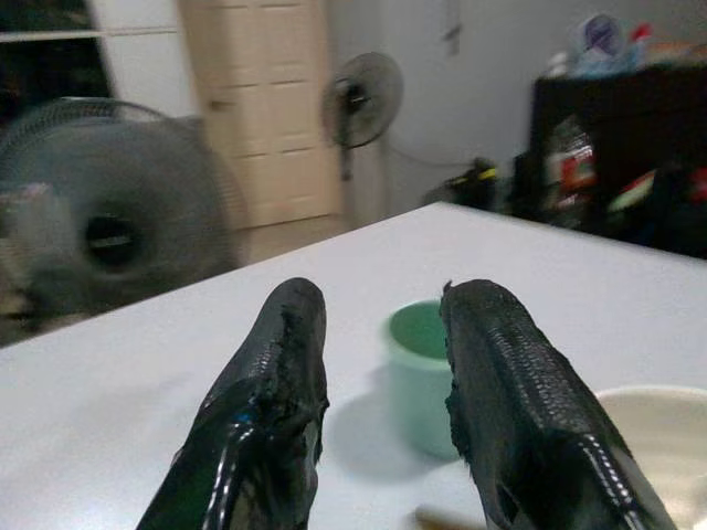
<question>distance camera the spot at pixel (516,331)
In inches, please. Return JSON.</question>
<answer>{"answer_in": 2.8}</answer>
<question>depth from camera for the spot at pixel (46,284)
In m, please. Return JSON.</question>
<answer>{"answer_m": 0.868}</answer>
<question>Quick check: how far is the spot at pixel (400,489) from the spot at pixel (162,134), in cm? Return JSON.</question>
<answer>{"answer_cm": 83.6}</answer>
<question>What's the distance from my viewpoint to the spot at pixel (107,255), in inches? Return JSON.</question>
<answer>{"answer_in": 34.0}</answer>
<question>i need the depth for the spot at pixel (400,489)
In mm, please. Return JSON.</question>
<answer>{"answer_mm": 282}</answer>
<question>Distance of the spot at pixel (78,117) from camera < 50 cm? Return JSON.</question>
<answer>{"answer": false}</answer>
